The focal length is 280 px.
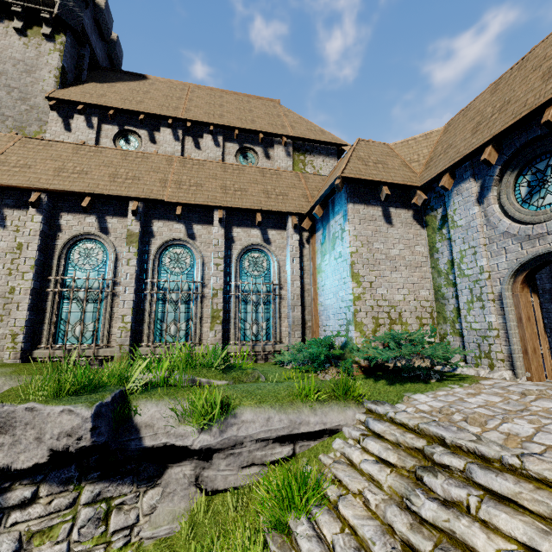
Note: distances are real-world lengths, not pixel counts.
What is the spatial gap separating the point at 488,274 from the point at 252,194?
28.5ft

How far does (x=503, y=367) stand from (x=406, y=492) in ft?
16.0

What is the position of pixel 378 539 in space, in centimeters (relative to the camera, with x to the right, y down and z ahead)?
(129, 332, 348)

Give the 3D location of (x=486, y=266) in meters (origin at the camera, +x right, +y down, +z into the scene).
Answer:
(5.59, -0.24, 7.32)

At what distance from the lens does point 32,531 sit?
13.9 feet

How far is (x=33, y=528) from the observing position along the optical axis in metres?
4.26

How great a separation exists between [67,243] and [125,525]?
865cm

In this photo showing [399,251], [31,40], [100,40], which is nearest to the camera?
[399,251]

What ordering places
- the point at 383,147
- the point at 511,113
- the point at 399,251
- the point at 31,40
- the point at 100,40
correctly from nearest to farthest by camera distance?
1. the point at 511,113
2. the point at 399,251
3. the point at 383,147
4. the point at 31,40
5. the point at 100,40

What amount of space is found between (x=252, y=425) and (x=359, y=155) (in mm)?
9522

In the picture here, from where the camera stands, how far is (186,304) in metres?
10.3

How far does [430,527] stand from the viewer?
341 cm

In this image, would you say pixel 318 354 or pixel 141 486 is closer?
pixel 141 486

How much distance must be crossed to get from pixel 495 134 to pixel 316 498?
29.0 feet

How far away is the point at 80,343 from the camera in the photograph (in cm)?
893

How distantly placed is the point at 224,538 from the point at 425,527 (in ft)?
10.4

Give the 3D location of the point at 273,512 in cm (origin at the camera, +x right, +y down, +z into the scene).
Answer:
(-3, 372, 434)

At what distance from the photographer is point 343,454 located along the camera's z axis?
16.9ft

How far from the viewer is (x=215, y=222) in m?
10.6

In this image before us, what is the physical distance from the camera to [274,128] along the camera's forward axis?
15812mm

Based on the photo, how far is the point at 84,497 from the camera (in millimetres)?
4633

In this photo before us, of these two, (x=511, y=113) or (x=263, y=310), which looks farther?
(x=263, y=310)

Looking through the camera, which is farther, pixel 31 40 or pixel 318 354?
pixel 31 40
